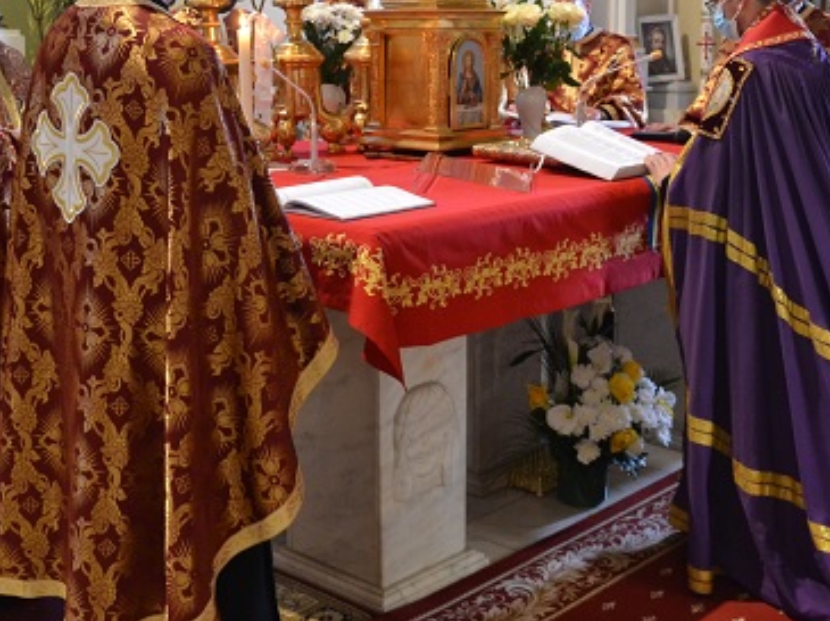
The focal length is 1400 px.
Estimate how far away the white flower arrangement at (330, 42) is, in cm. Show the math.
Edges: (340, 3), (340, 87)
Actual size across the view ≈ 29.2 cm
Apparent size = 87 - 3 = 84 px
Distance from the camera = focal length · actual size / apparent size = 1400 · 29.2 / 84 = 486.7 cm
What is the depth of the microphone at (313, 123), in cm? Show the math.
Edges: (279, 69), (294, 171)
Actual size across the view ≈ 33.6 cm
Apparent size = √((294 - 279)² + (171 - 69)²) = 103 px
Distance from the camera = focal length · actual size / apparent size = 1400 · 33.6 / 103 = 456.7 cm
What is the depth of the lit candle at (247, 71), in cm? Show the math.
Edges: (246, 15), (246, 119)
Actual size across the view ≈ 32.0 cm
Apparent size = 119 - 15 = 104 px
Distance from the camera = focal length · actual size / apparent size = 1400 · 32.0 / 104 = 430.8 cm
